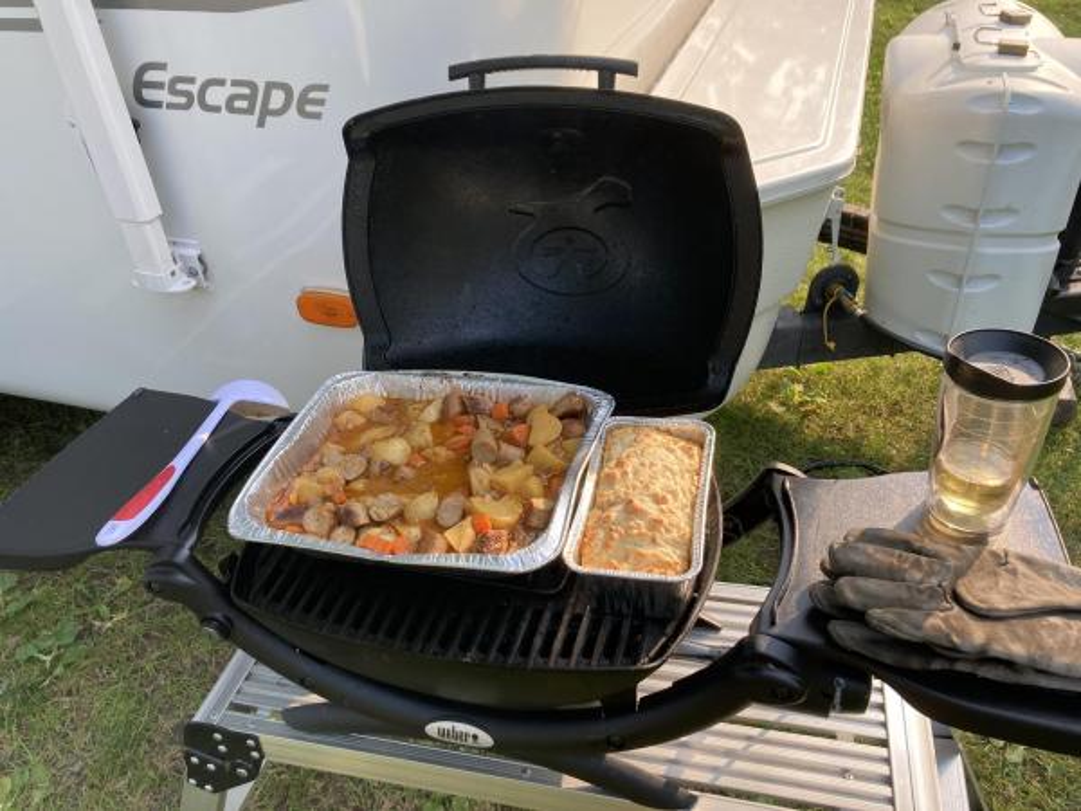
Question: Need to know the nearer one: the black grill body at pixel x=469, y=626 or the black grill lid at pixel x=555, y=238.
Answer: The black grill body.

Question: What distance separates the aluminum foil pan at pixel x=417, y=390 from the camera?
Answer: Around 4.3 feet.

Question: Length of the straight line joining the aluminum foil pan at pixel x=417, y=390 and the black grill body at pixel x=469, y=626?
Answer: Around 1.0 feet.

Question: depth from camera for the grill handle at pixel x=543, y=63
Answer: Around 4.0 feet.

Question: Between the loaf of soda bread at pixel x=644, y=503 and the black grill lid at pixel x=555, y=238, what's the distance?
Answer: Around 1.0 feet.

